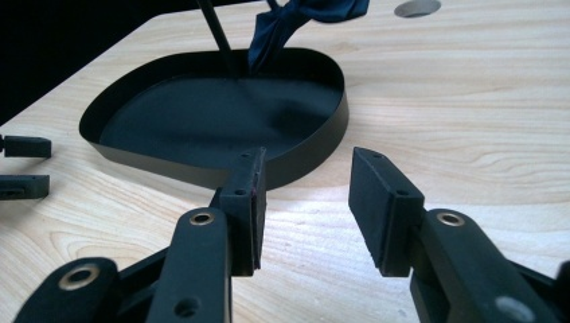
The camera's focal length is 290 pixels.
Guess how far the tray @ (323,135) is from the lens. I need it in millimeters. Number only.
200

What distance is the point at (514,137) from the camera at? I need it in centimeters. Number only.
18.5

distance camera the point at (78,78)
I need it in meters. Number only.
0.498

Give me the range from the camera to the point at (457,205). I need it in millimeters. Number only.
166

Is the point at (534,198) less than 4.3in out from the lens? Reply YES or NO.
NO

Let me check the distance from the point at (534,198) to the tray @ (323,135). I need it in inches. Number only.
4.8

